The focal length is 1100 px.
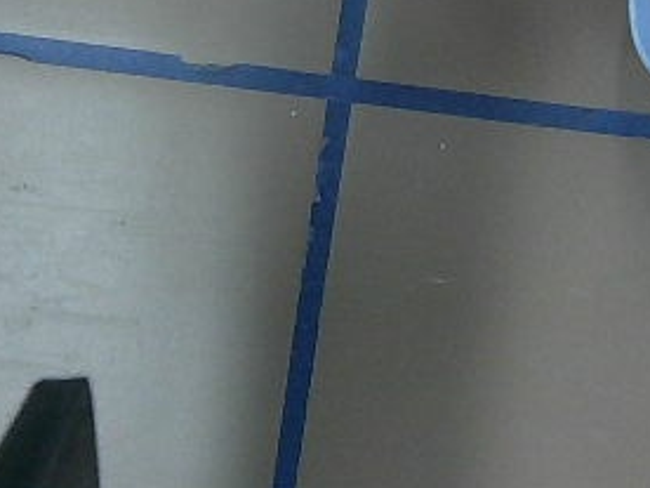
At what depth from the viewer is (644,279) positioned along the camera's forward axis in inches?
17.98

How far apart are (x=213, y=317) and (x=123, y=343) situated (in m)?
0.037

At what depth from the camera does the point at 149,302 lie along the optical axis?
17.60 inches

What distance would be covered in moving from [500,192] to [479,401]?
0.090m

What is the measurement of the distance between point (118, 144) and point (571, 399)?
8.44 inches

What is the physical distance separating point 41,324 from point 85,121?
84 millimetres

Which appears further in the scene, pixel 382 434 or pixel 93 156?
pixel 382 434

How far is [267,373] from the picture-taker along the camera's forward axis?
0.458m

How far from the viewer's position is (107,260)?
1.449 ft

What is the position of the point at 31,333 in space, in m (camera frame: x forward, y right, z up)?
(0.448, -0.117, -0.035)

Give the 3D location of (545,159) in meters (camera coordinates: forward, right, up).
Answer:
(0.441, 0.089, 0.034)

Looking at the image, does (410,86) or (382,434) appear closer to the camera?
(410,86)

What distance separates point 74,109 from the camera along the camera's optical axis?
42.5cm

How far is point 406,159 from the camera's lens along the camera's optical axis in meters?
0.437

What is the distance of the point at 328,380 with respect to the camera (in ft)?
1.510

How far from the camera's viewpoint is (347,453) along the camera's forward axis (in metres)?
0.469

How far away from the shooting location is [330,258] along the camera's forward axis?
447 mm

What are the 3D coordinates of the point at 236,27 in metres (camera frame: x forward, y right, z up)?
(0.420, -0.034, 0.084)

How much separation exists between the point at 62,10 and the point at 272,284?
13.5cm

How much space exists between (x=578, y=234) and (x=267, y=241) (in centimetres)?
12.6
